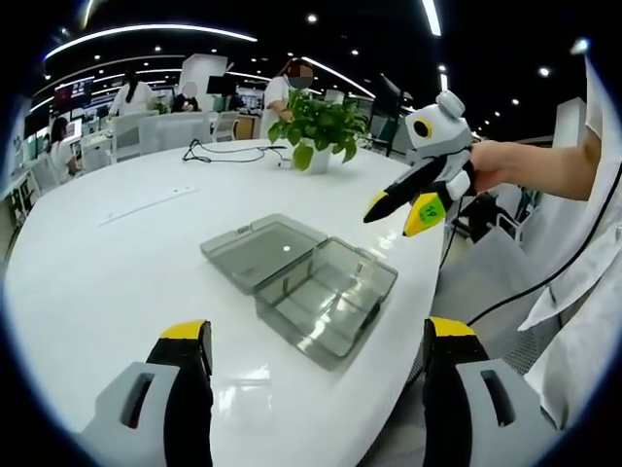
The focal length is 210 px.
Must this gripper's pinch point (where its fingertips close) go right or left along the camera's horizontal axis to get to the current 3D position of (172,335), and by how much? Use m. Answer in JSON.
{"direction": "left", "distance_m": 0.067}

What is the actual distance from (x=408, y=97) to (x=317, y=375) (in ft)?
19.420

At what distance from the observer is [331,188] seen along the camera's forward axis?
0.632m

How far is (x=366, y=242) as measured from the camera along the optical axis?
39.9 cm

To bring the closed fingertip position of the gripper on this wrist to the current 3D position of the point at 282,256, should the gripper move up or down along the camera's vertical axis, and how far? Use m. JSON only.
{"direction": "up", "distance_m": 0.025}

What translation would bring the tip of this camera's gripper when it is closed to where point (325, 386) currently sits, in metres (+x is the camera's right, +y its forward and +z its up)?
(0.006, 0.045, -0.094)

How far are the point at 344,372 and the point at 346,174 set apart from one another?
0.748m

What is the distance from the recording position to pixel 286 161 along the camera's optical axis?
0.721 metres

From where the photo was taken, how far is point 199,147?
2.802ft

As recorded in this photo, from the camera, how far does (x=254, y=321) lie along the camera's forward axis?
0.211 m

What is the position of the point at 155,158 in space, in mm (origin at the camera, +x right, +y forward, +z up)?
(-706, 657, 328)

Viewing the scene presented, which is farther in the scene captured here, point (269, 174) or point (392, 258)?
point (269, 174)

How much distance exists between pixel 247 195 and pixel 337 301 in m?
0.345

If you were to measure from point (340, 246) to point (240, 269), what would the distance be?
0.146 m

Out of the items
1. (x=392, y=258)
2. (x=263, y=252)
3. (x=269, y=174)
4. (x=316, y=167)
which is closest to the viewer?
(x=263, y=252)

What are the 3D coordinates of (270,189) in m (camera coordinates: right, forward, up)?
(-0.120, 0.532, 0.115)

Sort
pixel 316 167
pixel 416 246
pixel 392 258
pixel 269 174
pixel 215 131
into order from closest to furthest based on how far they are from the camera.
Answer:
pixel 392 258, pixel 416 246, pixel 269 174, pixel 316 167, pixel 215 131

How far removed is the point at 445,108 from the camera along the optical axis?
0.553 feet

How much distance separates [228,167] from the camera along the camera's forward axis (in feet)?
2.077

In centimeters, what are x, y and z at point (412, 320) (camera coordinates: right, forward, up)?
(13.8, 24.9, -12.6)

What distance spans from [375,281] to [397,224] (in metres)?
0.274

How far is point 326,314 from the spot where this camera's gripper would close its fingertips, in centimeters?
13.1

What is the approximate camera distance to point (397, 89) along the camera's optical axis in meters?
1.618

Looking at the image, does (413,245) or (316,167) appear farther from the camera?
(316,167)

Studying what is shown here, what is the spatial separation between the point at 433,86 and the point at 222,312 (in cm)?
551.7

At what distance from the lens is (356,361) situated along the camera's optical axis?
190 mm

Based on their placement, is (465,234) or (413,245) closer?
(413,245)
